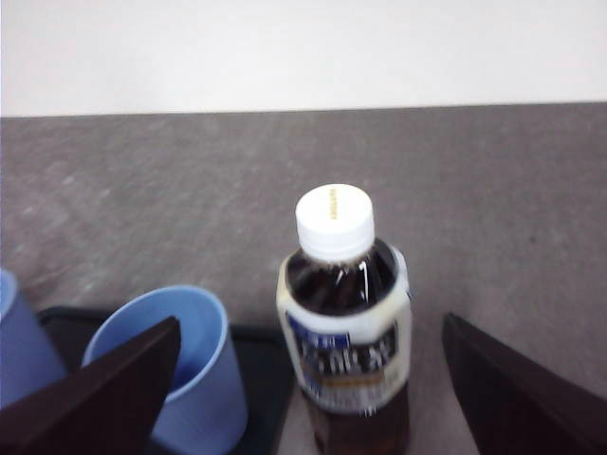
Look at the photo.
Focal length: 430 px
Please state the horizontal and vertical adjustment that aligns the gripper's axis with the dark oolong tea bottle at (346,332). right: 1.3 cm and down: 3.0 cm
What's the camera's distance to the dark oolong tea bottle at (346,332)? 17.2 cm
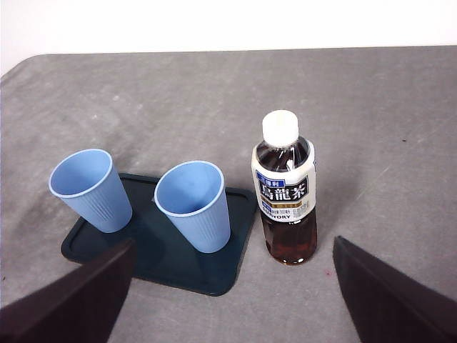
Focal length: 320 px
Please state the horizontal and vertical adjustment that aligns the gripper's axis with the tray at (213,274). left: 2.6 cm and down: 19.7 cm
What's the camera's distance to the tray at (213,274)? 40.5 cm
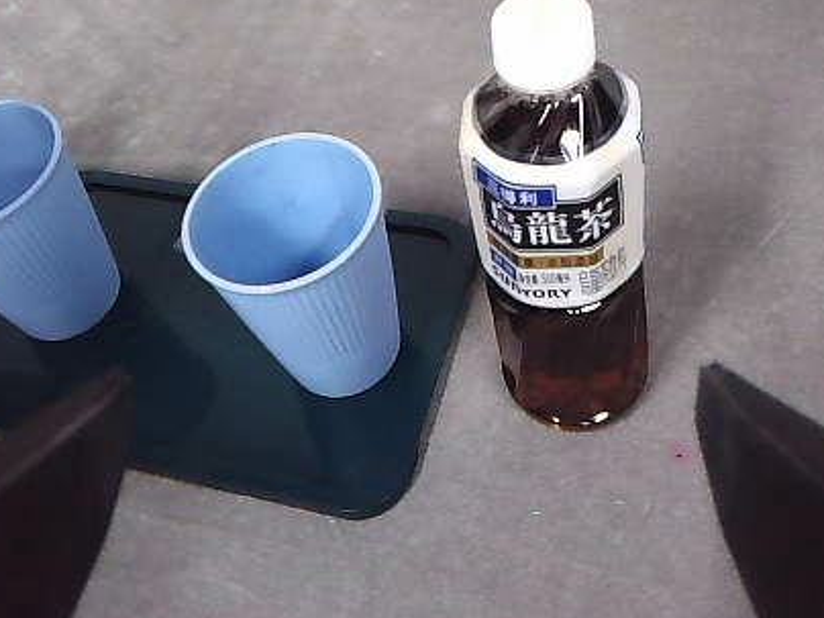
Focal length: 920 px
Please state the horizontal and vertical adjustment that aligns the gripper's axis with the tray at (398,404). left: 0.7 cm and down: 17.6 cm
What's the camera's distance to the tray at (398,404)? 41.8 cm
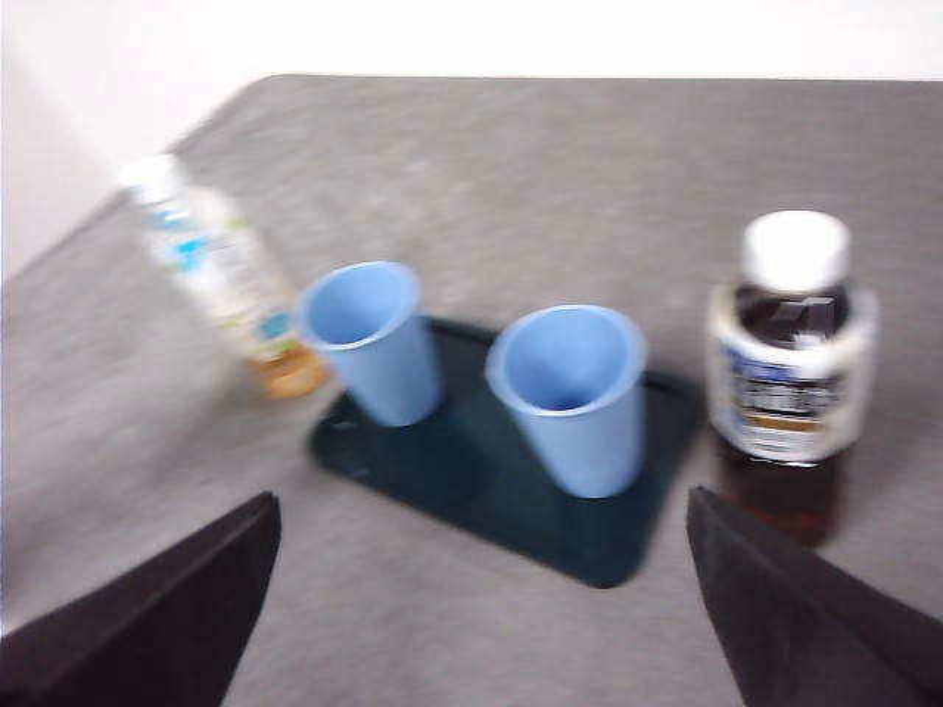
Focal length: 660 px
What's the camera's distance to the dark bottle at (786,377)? 26.9 cm
